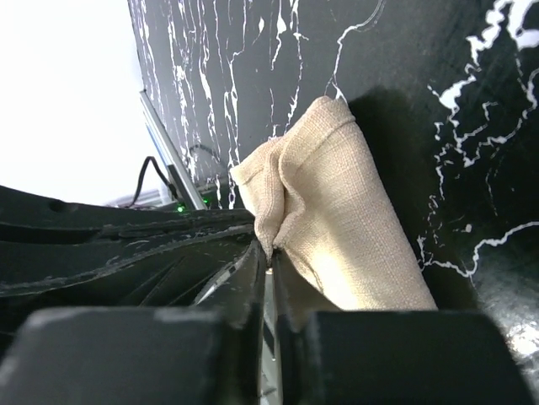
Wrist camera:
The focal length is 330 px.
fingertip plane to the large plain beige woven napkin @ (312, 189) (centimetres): 1.3
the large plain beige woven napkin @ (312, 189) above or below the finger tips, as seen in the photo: above
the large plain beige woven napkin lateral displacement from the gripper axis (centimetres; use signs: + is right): 1.8
